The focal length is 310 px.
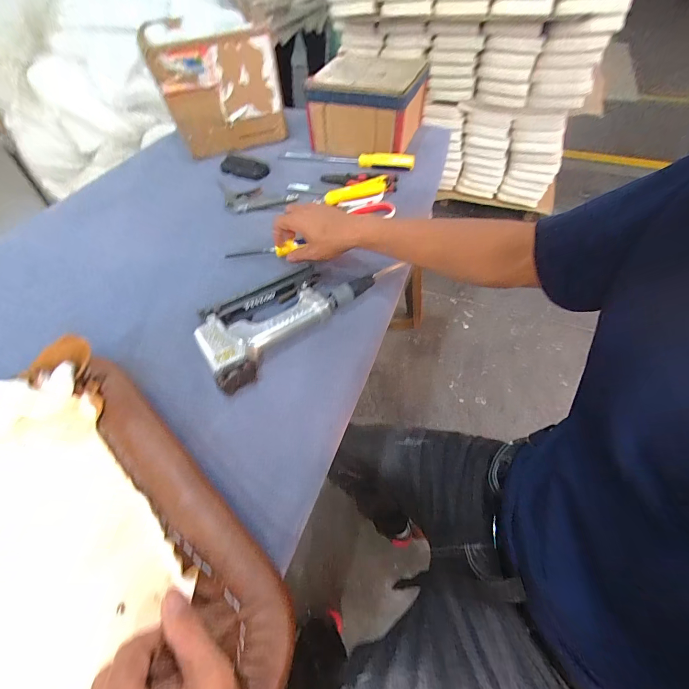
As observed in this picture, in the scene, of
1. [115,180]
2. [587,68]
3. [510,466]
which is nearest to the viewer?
[510,466]

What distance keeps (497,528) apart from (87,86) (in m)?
1.672

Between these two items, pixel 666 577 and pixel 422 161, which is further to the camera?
pixel 422 161

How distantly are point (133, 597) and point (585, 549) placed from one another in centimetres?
40.8

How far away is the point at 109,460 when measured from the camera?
0.300 metres

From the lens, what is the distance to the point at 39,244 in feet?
1.799

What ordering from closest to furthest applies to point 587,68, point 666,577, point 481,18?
point 666,577 < point 481,18 < point 587,68

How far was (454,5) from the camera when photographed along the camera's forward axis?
832 mm

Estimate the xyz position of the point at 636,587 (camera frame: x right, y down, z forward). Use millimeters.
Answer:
(225, 188, 243)

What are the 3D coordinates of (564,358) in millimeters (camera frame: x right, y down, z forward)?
(852, 53, 1219)

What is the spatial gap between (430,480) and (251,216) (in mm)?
567

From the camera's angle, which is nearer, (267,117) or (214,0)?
(267,117)

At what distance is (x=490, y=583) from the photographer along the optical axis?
383 millimetres

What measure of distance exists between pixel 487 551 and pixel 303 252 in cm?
48.5

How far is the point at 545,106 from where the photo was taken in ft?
3.777

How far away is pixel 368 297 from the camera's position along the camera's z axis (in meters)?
0.463

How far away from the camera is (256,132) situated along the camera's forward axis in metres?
0.693

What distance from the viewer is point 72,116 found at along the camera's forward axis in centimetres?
114.9

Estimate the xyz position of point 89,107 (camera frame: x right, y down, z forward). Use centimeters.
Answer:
(-89.7, -83.5, 110.8)

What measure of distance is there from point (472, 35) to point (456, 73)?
0.487ft

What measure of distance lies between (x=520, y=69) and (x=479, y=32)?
195 millimetres

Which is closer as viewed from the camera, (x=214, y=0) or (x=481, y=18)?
(x=481, y=18)

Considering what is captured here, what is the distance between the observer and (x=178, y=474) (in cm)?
30.8
